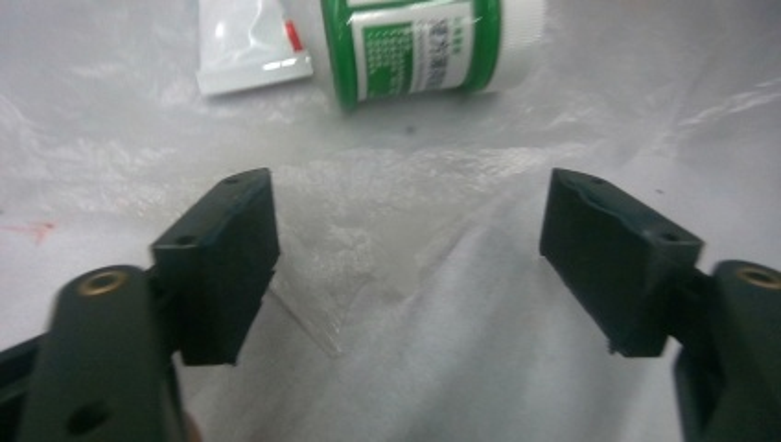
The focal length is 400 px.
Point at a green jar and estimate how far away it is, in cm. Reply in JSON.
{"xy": [411, 46], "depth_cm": 10.0}
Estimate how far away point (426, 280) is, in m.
0.102
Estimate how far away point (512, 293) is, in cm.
10.2
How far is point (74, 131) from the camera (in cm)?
11.4
